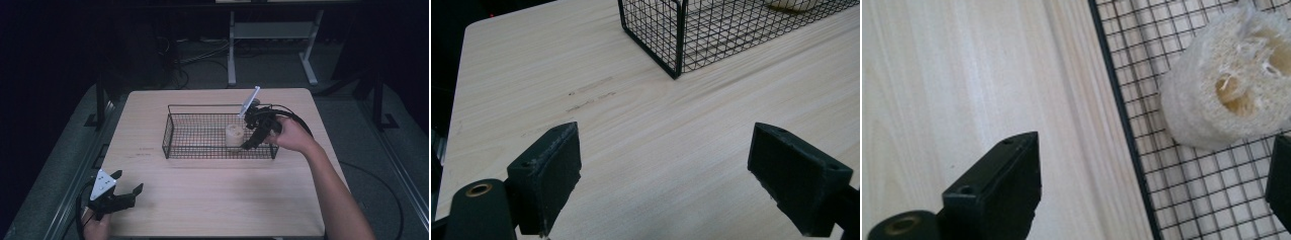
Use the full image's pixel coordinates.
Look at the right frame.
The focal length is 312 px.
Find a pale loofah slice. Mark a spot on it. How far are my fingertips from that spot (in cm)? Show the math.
Where the fingertips would meet: at (1148, 145), depth ≈ 11.2 cm
Pale loofah slice: at (1236, 78), depth ≈ 14.8 cm
Ahead = object depth − fingertip depth = 14.8 − 11.2 = 3.6 cm
Right of the fingertips ≈ 4.5 cm
Down from the fingertips ≈ -3.0 cm
Total distance = √(ahead² + right² + down²) = √(3.6² + 4.5² + (-3.0)²) = 6.5 cm
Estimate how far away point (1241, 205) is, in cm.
21.8
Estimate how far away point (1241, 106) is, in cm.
15.0
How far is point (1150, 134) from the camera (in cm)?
22.5
